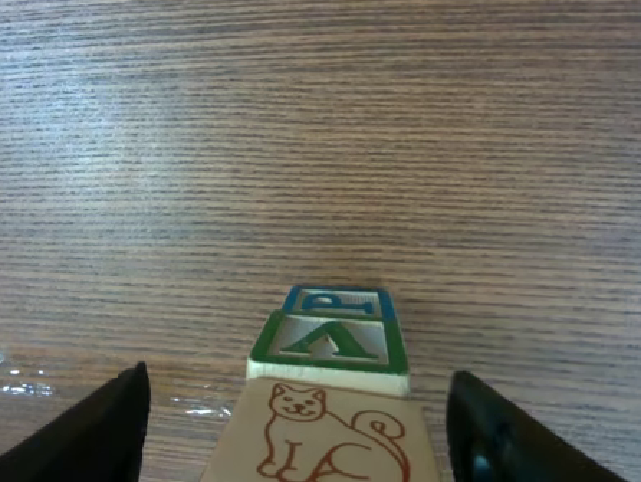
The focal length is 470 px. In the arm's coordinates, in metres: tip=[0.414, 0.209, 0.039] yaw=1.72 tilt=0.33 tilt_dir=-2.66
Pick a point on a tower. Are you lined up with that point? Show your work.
Tower: at (329, 351)
Where the gripper would land: (296, 393)
Error right in the picture ≈ 0.006 m
Error up in the picture ≈ 0.009 m
Picture right, in the arm's axes = (cos(yaw), sin(yaw)) = (cos(1.72), sin(1.72)) = (-0.149, 0.989)
Picture up, in the arm's axes = (-sin(yaw), cos(yaw)) = (-0.989, -0.149)
Move = error right * picture right + error up * picture up = 0.006 * (-0.149, 0.989) + 0.009 * (-0.989, -0.149) = (-0.010, 0.005) m
New position = tip + move = (0.414, 0.209) + (-0.010, 0.005) = (0.404, 0.214) m
Distance to move = sqrt((-0.010)^2 + 0.005^2) = 0.011 m
Lined up (within 0.02 m)? 0.011 < 0.02, so yes
